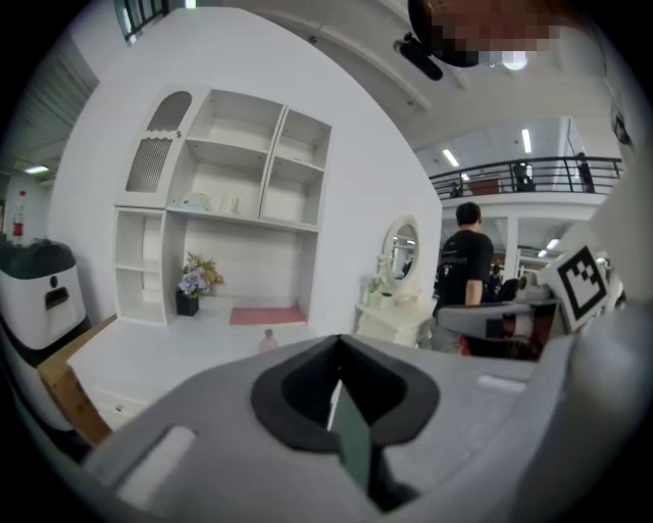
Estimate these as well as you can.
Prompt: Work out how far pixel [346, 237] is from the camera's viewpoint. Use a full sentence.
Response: Relative to the camera, pixel [346, 237] sits at a depth of 1.130 m.

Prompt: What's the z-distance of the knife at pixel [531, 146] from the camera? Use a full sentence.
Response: I can't see the knife here.

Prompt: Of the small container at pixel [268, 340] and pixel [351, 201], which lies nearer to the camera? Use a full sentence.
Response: The small container at pixel [268, 340] and pixel [351, 201] differ in depth, and the closer of them is the small container at pixel [268, 340].

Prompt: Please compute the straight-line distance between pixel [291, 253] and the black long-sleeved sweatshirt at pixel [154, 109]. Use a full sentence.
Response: This image doesn't seem to have a black long-sleeved sweatshirt in it.

